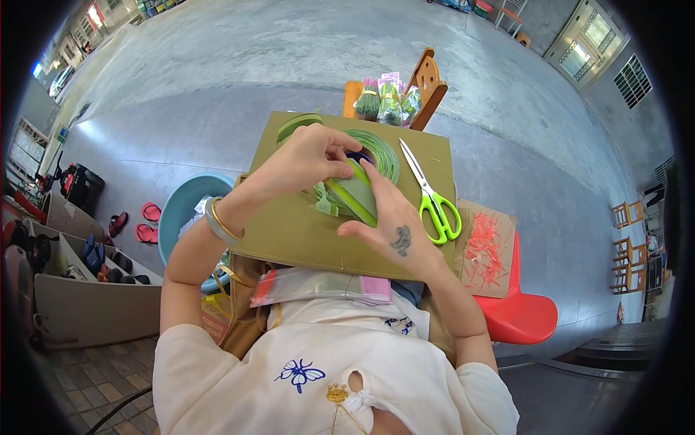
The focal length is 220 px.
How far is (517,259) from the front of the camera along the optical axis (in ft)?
1.963

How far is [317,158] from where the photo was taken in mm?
220

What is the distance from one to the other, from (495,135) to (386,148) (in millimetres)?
1223

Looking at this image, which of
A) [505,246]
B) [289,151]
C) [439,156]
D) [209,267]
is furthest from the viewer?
[505,246]

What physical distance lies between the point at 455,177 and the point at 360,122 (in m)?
0.751

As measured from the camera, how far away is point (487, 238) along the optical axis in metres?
0.607

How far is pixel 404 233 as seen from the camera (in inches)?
9.52

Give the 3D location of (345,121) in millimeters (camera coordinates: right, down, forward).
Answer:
(9, -243, 517)

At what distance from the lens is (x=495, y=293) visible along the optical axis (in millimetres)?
576

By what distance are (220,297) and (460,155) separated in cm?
127.2

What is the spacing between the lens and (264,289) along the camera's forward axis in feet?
1.294

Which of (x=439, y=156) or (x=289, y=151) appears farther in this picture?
(x=439, y=156)

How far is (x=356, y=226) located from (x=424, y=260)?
0.089 m

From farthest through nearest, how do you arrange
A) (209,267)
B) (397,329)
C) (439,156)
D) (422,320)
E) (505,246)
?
(505,246) → (439,156) → (422,320) → (397,329) → (209,267)

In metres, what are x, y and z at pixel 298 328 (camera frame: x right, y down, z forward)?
(-0.055, 0.138, 0.251)

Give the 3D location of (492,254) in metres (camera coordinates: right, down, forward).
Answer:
(0.493, 0.116, 0.601)

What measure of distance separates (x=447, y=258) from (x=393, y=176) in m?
0.205

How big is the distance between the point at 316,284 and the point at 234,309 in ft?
0.545

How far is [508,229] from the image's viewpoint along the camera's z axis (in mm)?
612

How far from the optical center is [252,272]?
17.69 inches

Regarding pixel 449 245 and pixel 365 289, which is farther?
pixel 449 245

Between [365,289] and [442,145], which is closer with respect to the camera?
[365,289]

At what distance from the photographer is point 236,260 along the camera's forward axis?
1.458ft
